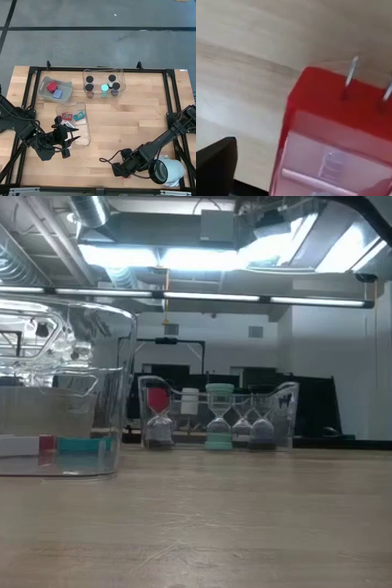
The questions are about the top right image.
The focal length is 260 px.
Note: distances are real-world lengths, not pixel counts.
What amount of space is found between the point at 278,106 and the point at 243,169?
0.190 ft

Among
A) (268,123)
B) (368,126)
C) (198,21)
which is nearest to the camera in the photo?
(368,126)

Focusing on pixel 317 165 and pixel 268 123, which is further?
pixel 268 123

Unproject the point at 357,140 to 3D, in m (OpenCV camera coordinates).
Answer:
(0.020, 0.013, 0.081)

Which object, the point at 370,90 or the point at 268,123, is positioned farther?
the point at 268,123

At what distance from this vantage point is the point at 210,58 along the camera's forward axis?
11.5 centimetres

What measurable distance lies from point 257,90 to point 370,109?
5.2 centimetres

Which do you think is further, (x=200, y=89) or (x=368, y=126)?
(x=200, y=89)

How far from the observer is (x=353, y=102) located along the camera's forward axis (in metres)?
0.088

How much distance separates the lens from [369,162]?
8.3 cm

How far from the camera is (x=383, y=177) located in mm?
85

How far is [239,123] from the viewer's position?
0.134 metres

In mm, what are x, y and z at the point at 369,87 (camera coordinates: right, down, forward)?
(28, -4, 95)

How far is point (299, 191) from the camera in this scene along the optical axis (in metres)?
0.104

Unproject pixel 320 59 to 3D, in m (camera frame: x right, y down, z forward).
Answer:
(0.010, -0.014, 0.098)

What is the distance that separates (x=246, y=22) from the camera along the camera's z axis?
0.328ft

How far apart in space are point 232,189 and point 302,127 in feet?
0.363

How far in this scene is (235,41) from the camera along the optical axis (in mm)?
106

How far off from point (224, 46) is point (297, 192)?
0.218 ft

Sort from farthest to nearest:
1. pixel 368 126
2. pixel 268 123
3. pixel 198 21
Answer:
pixel 268 123 → pixel 198 21 → pixel 368 126

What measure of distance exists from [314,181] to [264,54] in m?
0.053

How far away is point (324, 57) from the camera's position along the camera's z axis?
0.320 feet
